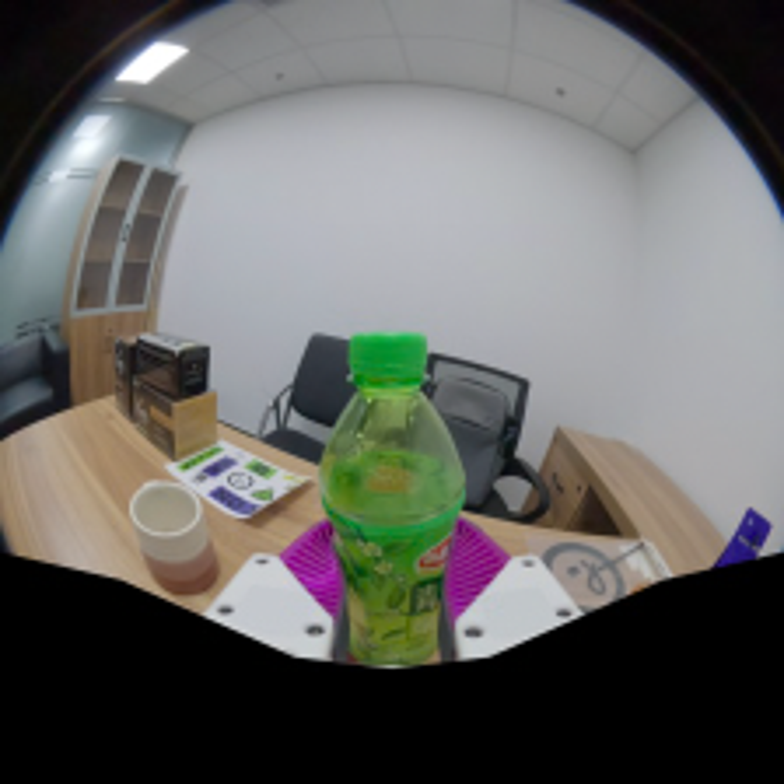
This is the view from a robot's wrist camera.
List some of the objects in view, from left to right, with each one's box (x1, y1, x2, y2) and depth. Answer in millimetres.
- ceramic cup: [130, 483, 217, 595]; 213 mm
- black cardboard box: [136, 332, 210, 399]; 325 mm
- sticker sheet: [168, 441, 308, 518]; 376 mm
- blue object: [203, 455, 238, 476]; 400 mm
- blue object: [210, 486, 259, 514]; 329 mm
- black office chair: [259, 332, 357, 462]; 1313 mm
- black office chair: [424, 354, 550, 522]; 971 mm

